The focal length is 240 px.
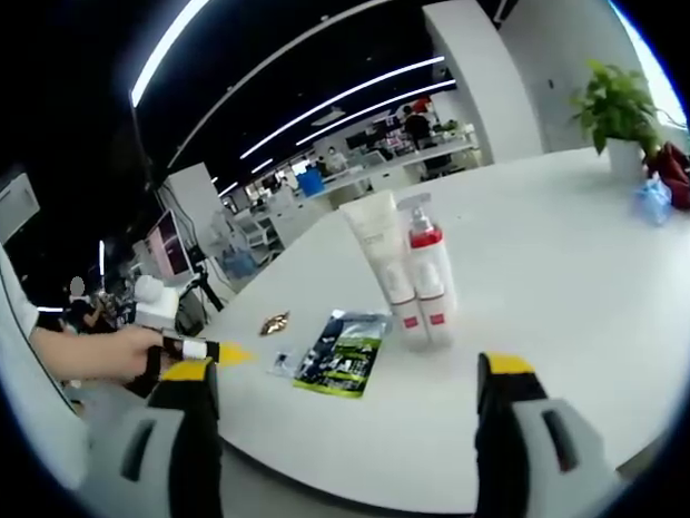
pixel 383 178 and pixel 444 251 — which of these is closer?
pixel 444 251

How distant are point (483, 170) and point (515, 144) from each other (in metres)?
1.815

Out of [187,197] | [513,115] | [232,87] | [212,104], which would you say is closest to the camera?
[513,115]

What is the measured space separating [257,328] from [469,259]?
0.455 metres

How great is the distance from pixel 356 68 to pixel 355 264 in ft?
13.393

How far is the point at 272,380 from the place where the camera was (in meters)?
0.313

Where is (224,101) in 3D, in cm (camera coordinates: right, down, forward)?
(-170.4, -220.1, 240.2)

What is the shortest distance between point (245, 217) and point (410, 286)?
3.651 metres

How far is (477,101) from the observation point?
1.745 meters

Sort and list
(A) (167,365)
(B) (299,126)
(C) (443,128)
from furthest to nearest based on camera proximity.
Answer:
(B) (299,126)
(C) (443,128)
(A) (167,365)

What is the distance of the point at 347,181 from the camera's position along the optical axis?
9.417 feet

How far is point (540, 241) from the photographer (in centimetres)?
31.0

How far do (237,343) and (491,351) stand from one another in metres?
0.473

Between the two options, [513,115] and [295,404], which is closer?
[295,404]

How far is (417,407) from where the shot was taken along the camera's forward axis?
193 millimetres

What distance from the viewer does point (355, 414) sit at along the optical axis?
0.214 meters

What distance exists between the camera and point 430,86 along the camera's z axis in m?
4.256

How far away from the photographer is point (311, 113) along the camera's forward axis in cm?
425.3

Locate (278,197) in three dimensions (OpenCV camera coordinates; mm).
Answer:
(-941, -868, 3144)

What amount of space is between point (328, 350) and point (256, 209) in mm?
3642

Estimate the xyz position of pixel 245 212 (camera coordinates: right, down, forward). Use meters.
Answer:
(-1.588, -0.742, 3.432)

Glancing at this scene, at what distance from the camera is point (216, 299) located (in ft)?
2.713

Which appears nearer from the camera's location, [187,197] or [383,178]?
[383,178]
